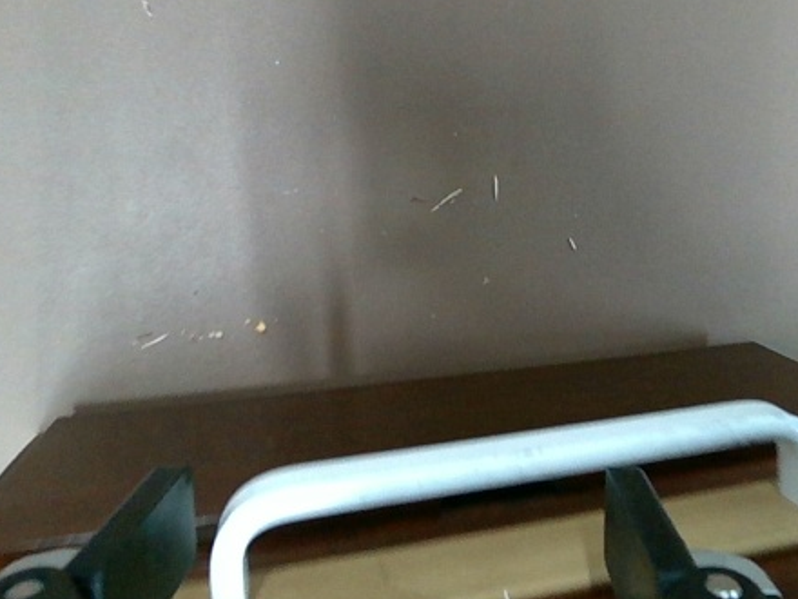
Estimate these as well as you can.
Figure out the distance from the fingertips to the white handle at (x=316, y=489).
2.0 centimetres

